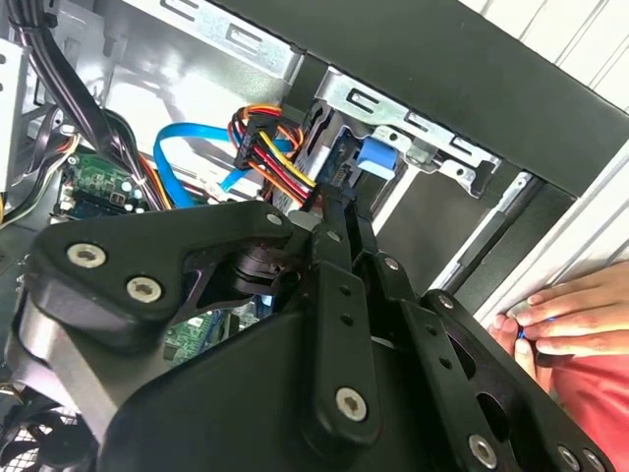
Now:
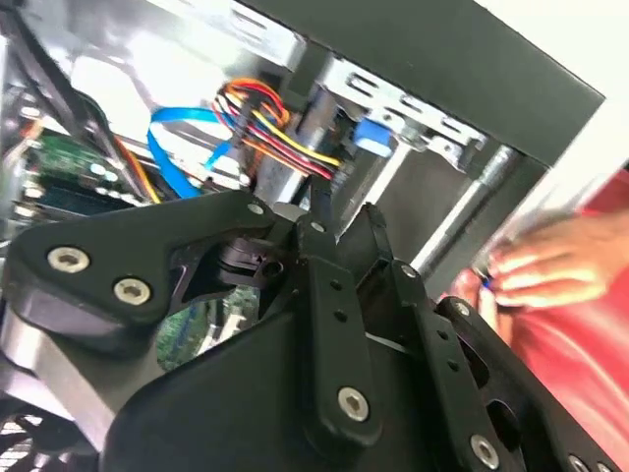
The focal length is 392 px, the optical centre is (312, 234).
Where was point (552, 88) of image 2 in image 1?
[575, 109]
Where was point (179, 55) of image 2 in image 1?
[210, 82]
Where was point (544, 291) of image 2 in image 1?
[593, 341]
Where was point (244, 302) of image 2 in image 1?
hidden
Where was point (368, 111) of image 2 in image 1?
[372, 129]
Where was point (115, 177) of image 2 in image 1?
[140, 194]
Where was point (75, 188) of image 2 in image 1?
[105, 204]
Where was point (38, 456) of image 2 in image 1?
[43, 467]
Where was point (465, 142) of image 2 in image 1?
[476, 164]
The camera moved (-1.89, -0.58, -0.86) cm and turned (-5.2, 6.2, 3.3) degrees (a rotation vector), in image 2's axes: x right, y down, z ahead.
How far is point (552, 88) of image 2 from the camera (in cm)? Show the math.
Same point in image 1: (575, 109)
Lens distortion: small
Without the rotation = (575, 109) rotated by (5.2, -6.2, -3.3) degrees = (517, 64)
Parallax in x = 517 − 552 = -35 px
Pixels from centre = 517 − 312 = 205 px
Depth = (focal length × move right − pixels from centre × move ahead) ÷ parallax = (392 × (-1.89) − 205 × (-0.86)) ÷ (-35) = (-740.88 − (-176.3)) ÷ (-35) = -564.58 ÷ (-35) = 16.1 cm
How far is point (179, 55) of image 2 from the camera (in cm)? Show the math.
Same point in image 1: (210, 82)
Lens distortion: small
Without the rotation = (210, 82) rotated by (5.2, -6.2, -3.3) degrees = (147, 41)
Parallax in x = 147 − 179 = -32 px
Pixels from centre = 147 − 312 = -165 px
Depth = (focal length × move right − pixels from centre × move ahead) ÷ parallax = (392 × (-1.89) − (-165) × (-0.86)) ÷ (-32) = (-740.88 − 141.9) ÷ (-32) = -882.78 ÷ (-32) = 27.6 cm
